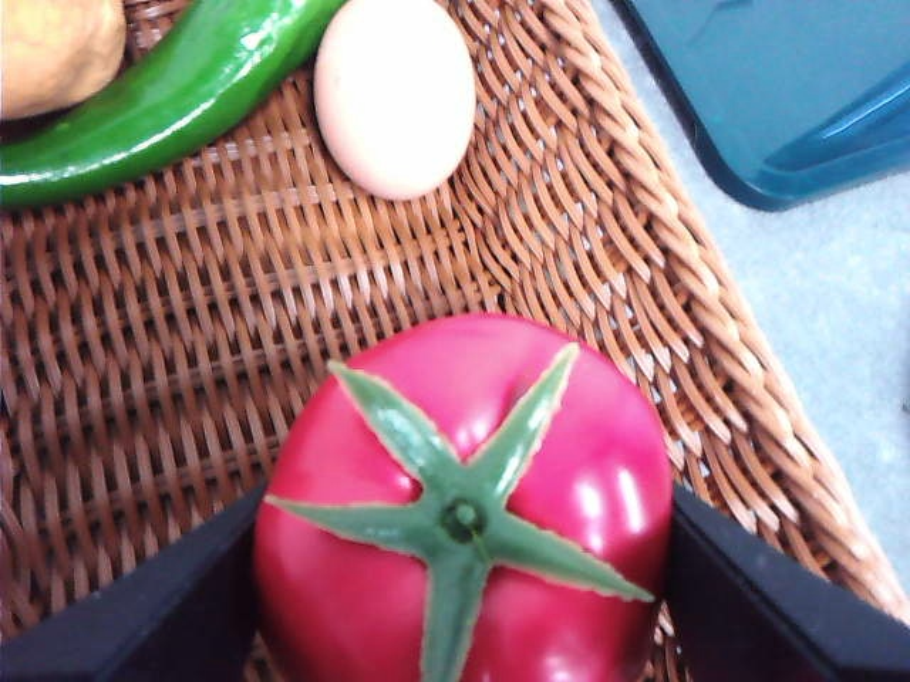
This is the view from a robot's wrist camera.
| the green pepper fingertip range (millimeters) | 130 |
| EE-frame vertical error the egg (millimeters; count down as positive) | -73 |
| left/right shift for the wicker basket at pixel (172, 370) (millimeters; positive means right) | -78 |
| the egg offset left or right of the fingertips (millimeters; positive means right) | -19 |
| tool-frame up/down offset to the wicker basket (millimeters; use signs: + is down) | -4 |
